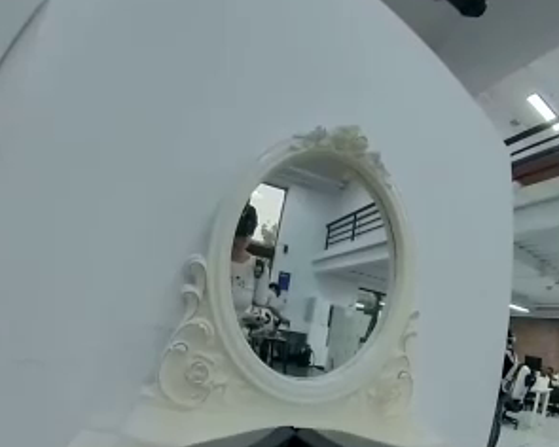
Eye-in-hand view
Prompt: Out of the surface at (x=127, y=218) and the surface at (x=544, y=199), which one is the farther away? Answer in a sentence.
Response: That would be the surface at (x=544, y=199).

Prompt: Give the depth of the surface at (x=345, y=286) relative to the camera. No need to be exact. Answer in a sentence.
Response: It's about 726mm away.

Prompt: Less than 500mm between the lens and the surface at (x=336, y=36)? Answer yes or no.
Response: No

Prompt: Is the surface at (x=116, y=80) at a shallower depth than the surface at (x=88, y=232)? Answer yes or no.
Response: No

